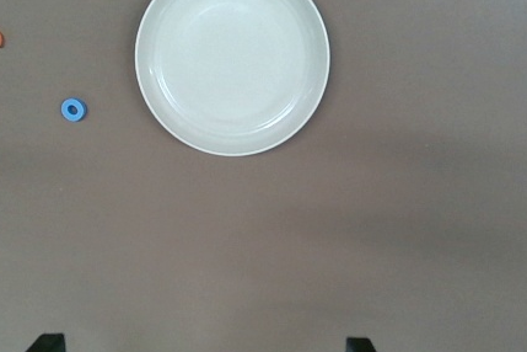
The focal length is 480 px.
(1) What horizontal-and-vertical displacement aligns the gripper with the beige plate near (232, 56) (centimeters)? A rough figure will do. Answer in JSON. Count right and up as positive.
Solution: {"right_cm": 1, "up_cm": 14}
(2) How far ahead of the fingertips is the beige plate near (232, 56), measured along the gripper's pointing direction (centimeters)? A rough figure will do. Answer in JSON.
Solution: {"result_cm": 36}
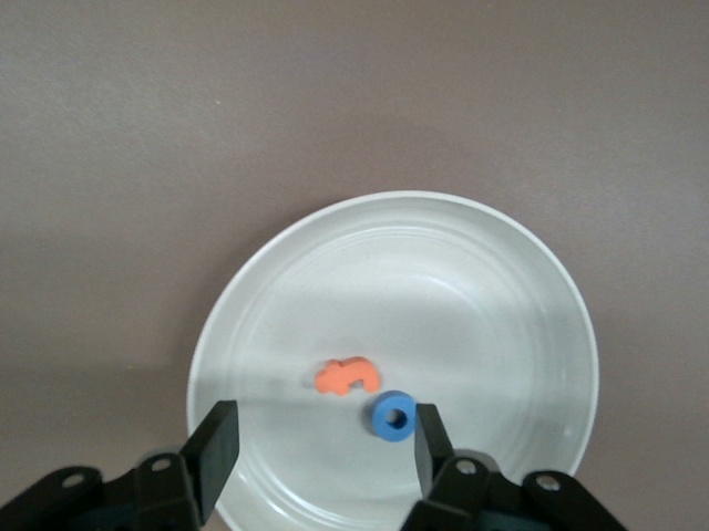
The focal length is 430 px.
(3) What horizontal-and-vertical displacement aligns the gripper with the round beige plate near (532, 299) (centimeters)? A rough figure will do. Answer in JSON. Positive means right and up.
Solution: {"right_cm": 10, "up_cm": 4}
(4) How far ahead of the fingertips is the round beige plate near (532, 299), measured along the gripper's pointing direction (centimeters)? A rough figure will do. Answer in JSON.
Solution: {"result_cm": 6}
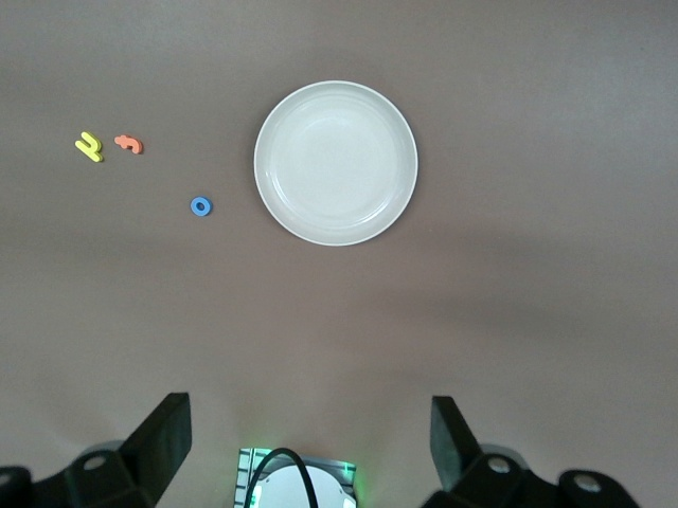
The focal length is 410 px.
(5) What horizontal-and-vertical displacement aligns the gripper with the beige plate near (336, 162) (centimeters)? A rough figure will do. Answer in JSON. Positive means right and up.
Solution: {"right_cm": 1, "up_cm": 14}
(6) How far ahead of the fingertips is the beige plate near (336, 162), measured along the gripper's pointing direction (centimeters)? A rough figure will do. Answer in JSON.
Solution: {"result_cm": 37}
